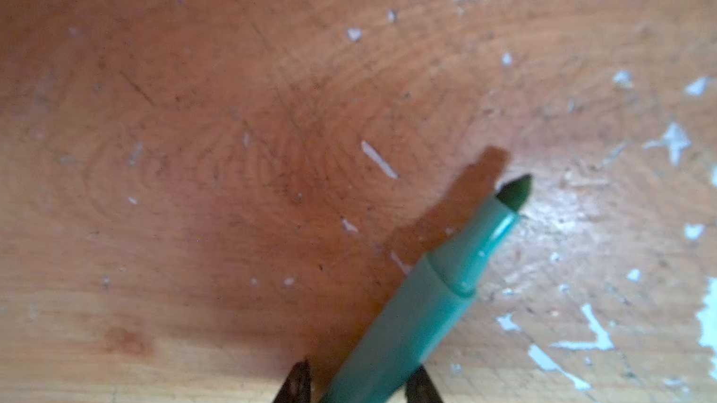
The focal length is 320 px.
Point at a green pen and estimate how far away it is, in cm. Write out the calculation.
Position in the image: (437, 293)
Opposite edges: (385, 307), (434, 347)
Apparent size = √((434 - 385)² + (347 - 307)²) = 63 px
Actual size ≈ 1.6 cm
Depth = focal length × actual size / apparent size = 320 × 1.6 / 63 = 8.1 cm
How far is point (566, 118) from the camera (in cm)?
6.8
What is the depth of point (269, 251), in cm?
8.4
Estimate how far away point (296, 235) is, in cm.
8.2
